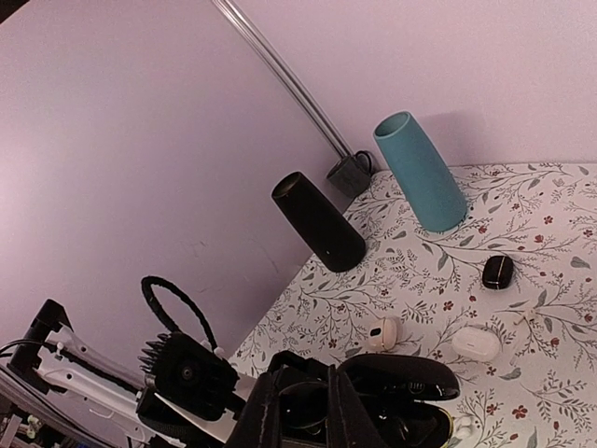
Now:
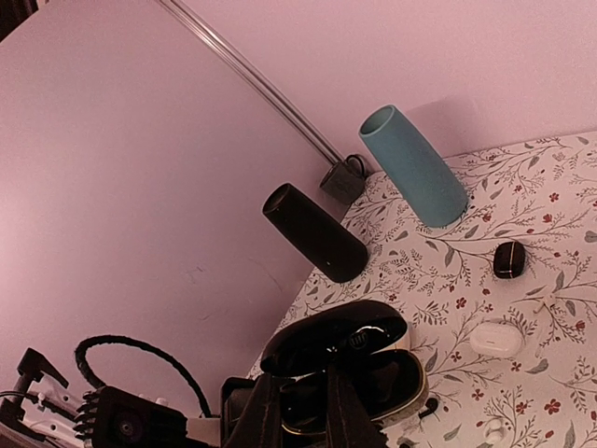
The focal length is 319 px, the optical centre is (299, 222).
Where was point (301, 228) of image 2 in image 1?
[307, 216]
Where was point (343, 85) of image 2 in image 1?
[363, 84]
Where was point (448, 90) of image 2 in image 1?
[462, 103]
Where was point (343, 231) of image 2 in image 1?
[345, 224]
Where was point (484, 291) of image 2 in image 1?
[471, 298]
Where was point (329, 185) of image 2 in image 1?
[336, 177]
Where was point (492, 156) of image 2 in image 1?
[496, 172]
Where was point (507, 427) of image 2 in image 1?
[477, 425]
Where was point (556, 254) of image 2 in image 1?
[542, 273]
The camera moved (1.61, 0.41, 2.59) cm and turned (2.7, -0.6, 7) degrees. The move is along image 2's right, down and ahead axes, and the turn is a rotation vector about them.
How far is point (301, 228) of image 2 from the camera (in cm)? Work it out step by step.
Same point in image 1: (307, 216)
Lens distortion: small
Corrected for the turn = (307, 216) rotated by (-2.7, 0.6, -7) degrees = (310, 230)
Parallax in x = 310 − 301 = 9 px, too small to triangulate
Depth by eye ≈ 55.1 cm
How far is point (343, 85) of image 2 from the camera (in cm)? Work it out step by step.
Same point in image 1: (363, 84)
Lens distortion: too large to triangulate
Depth by eye ≈ 62.9 cm
